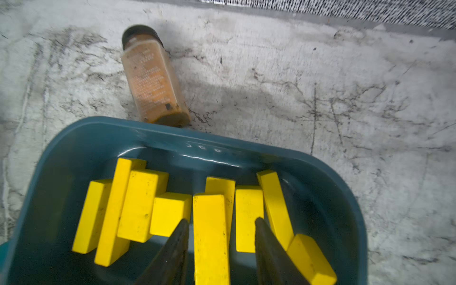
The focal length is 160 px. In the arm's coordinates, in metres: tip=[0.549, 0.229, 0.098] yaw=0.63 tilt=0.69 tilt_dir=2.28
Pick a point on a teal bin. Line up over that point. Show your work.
Teal bin: pixel (81, 133)
Where the gripper would land: (226, 214)
Offset right in the picture ≈ -0.121 m
Offset up in the picture ≈ 0.061 m
Picture right, in the arm's axes = (cos(yaw), sin(yaw)) = (cos(0.63), sin(0.63)) = (0.808, 0.589)
Picture up, in the arm's axes = (-sin(yaw), cos(yaw)) = (-0.589, 0.808)
Move = offset right · picture right + offset up · picture up = -0.121 · (0.808, 0.589) + 0.061 · (-0.589, 0.808) = (-0.134, -0.022) m
New position = tip + move = (0.549, 0.229) + (-0.134, -0.022) = (0.415, 0.207) m
Length of the move = √((-0.134)² + (-0.022)²) = 0.136 m
Lined up before the move (within 0.02 m)? 0.136 ≥ 0.02, so no
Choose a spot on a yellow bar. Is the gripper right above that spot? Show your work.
Yellow bar: pixel (209, 234)
Where the gripper would land: (226, 214)
Offset right in the picture ≈ -0.014 m
Offset up in the picture ≈ -0.016 m
Picture right, in the arm's axes = (cos(yaw), sin(yaw)) = (cos(0.63), sin(0.63)) = (0.808, 0.589)
Picture up, in the arm's axes = (-sin(yaw), cos(yaw)) = (-0.589, 0.808)
Move = offset right · picture right + offset up · picture up = -0.014 · (0.808, 0.589) + (-0.016) · (-0.589, 0.808) = (-0.002, -0.021) m
New position = tip + move = (0.549, 0.229) + (-0.002, -0.021) = (0.547, 0.208) m
Length of the move = √((-0.002)² + (-0.021)²) = 0.021 m
Lined up (within 0.02 m)? 0.021 ≥ 0.02, so no
